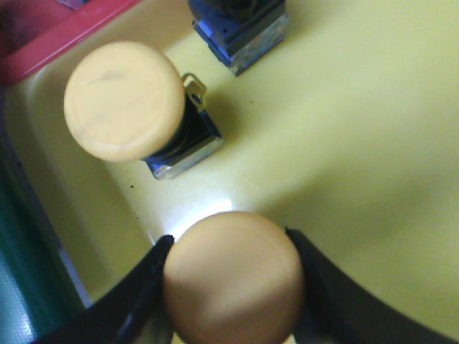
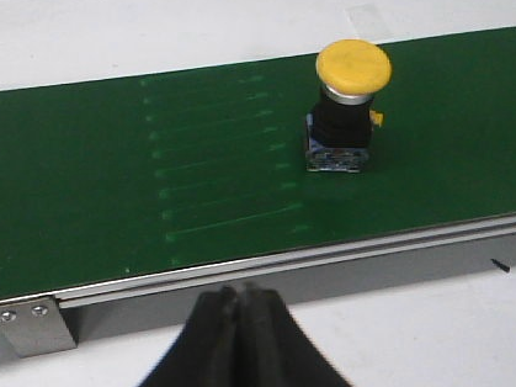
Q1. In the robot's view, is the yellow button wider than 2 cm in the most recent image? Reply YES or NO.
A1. YES

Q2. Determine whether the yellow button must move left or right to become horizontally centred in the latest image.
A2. Left

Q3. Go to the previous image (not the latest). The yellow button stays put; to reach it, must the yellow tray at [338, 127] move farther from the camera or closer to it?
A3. Closer

